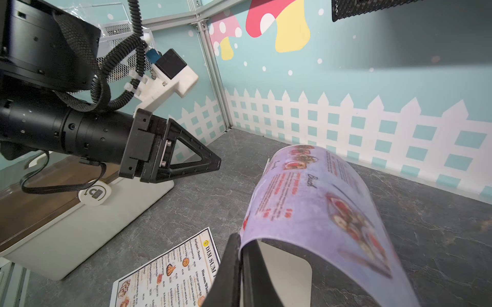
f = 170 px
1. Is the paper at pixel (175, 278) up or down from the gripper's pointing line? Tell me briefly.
Shift down.
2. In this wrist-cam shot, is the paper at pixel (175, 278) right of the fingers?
No.
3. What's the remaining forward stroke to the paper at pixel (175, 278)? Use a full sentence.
The approach-axis offset between the TCP and the paper at pixel (175, 278) is 5.0in.
